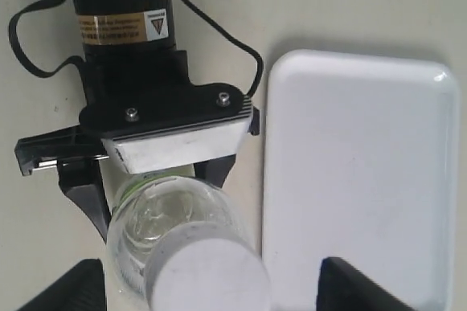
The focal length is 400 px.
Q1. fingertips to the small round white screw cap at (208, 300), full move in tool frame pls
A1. 0.002 meters left, 0.003 meters down, 0.001 meters back.

